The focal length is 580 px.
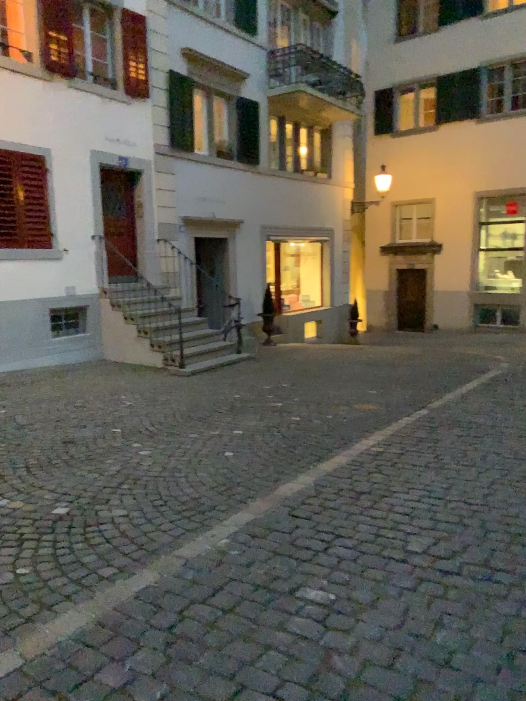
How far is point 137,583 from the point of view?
2.73m

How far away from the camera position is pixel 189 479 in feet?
13.9

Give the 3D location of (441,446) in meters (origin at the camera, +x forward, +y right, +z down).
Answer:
(4.98, 1.55, 0.89)

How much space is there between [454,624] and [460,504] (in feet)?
4.57

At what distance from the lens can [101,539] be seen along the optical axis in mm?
3205

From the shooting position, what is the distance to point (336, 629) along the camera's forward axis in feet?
7.71

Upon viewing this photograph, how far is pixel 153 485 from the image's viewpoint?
4.11 meters

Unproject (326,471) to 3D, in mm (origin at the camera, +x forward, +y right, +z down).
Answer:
(4430, 492, 984)

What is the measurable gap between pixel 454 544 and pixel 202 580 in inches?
53.8

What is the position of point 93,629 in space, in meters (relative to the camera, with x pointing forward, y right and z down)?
(2.37, -0.69, 1.18)

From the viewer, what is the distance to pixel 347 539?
321cm

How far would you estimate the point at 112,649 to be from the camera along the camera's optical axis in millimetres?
2244

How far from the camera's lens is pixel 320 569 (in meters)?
2.86

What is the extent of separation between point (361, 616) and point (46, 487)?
2.46 metres

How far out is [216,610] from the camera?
250 centimetres
